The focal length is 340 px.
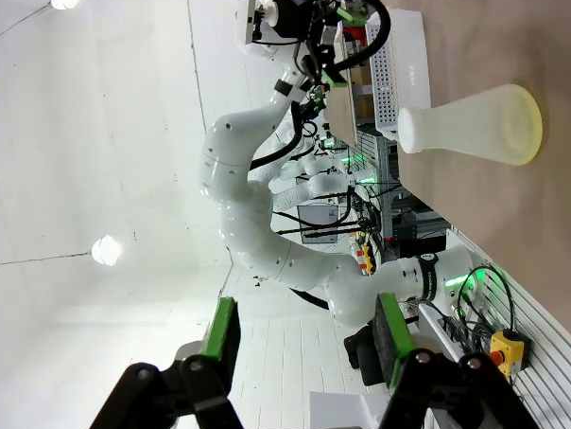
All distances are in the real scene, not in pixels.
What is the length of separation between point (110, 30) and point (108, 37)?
97 mm

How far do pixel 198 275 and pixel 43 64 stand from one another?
3.90 metres

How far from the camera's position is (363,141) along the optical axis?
214.6 centimetres

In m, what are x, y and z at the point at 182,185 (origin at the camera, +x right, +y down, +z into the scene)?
(-1.452, -0.416, 4.691)

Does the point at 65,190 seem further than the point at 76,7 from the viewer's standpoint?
Yes

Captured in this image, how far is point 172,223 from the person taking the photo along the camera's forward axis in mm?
4874

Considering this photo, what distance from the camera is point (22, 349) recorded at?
305.2cm

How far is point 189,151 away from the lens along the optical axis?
4.52 metres

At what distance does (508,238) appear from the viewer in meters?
0.43

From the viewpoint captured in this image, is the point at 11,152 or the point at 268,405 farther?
the point at 11,152

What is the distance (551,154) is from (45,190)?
5.53 metres

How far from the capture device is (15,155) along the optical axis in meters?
3.75

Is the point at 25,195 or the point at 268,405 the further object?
the point at 25,195

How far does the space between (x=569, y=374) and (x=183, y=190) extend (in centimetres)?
477.9

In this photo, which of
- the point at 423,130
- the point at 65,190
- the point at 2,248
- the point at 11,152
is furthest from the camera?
the point at 65,190

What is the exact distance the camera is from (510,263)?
0.43 metres

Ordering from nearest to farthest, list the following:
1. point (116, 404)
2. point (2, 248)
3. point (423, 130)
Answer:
1. point (116, 404)
2. point (423, 130)
3. point (2, 248)

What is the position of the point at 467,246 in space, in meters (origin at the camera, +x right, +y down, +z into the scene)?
(0.482, 0.085, 0.818)

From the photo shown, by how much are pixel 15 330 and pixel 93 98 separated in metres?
3.29

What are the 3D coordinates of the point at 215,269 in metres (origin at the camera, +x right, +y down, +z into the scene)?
(-1.035, 0.802, 4.911)

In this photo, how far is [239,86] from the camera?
4.26m

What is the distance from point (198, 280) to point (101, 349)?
1732mm

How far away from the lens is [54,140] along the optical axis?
4115 mm
